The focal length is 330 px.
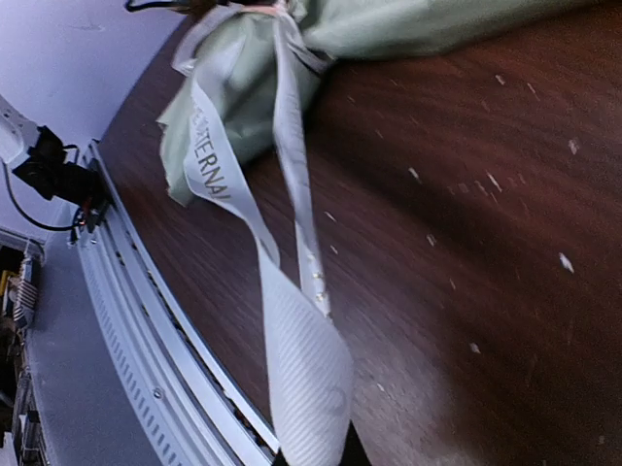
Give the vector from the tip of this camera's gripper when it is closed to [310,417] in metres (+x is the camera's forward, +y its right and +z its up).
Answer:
(-0.023, -0.003, 0.010)

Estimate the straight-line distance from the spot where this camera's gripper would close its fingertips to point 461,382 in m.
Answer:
0.090

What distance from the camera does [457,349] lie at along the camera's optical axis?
0.490 ft

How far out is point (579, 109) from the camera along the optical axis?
0.144 m

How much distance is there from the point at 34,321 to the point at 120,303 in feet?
1.589

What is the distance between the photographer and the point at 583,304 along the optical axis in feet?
0.397

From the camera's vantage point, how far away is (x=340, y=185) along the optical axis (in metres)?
0.218

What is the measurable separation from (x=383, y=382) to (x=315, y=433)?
0.110 m

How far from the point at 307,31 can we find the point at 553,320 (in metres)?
0.245

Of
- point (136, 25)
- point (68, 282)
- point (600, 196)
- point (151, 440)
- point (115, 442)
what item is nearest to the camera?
point (600, 196)

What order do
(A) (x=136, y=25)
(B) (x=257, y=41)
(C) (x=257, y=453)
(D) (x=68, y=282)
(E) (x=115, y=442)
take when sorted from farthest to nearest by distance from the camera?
(A) (x=136, y=25)
(D) (x=68, y=282)
(E) (x=115, y=442)
(B) (x=257, y=41)
(C) (x=257, y=453)

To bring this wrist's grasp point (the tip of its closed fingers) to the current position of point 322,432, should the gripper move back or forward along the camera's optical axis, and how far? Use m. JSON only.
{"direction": "back", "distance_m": 0.026}

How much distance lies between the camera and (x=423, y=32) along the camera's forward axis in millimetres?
187

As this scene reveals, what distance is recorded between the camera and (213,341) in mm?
236

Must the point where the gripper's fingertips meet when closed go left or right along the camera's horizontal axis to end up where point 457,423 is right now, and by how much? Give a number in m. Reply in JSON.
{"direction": "right", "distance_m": 0.070}

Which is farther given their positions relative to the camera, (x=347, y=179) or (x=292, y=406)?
(x=347, y=179)

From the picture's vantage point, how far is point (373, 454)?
151 mm

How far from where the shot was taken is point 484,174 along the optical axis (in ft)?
0.552

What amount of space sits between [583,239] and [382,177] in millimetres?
126

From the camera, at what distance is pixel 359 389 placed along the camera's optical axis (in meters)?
0.169

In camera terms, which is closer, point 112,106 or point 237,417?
point 237,417

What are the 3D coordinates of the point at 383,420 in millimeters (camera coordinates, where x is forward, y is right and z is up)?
(156, 36, -103)

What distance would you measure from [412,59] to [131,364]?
377 millimetres

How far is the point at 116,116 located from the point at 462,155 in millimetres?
646

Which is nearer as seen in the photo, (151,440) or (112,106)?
(151,440)

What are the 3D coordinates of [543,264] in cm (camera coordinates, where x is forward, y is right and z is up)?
(13.8, 11.5, -1.7)

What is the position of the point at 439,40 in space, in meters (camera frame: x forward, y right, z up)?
(0.193, 0.087, 0.133)
